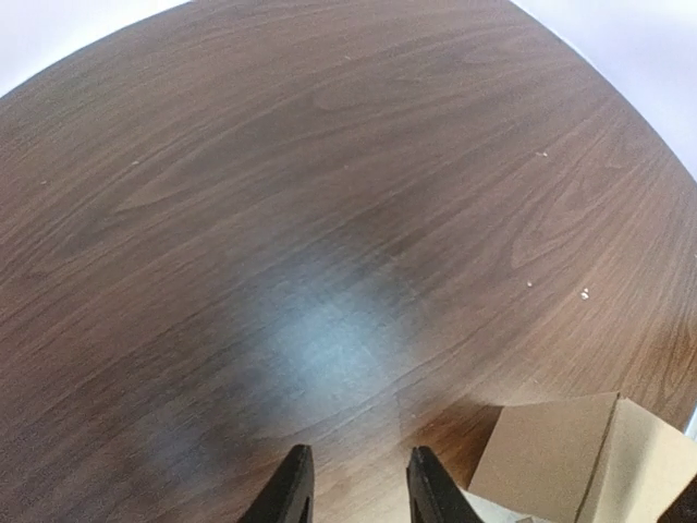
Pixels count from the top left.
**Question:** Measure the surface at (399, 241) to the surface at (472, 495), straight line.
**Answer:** Estimated: 17.3 cm.

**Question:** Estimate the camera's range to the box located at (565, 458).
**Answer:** Looks like 13.1 cm.

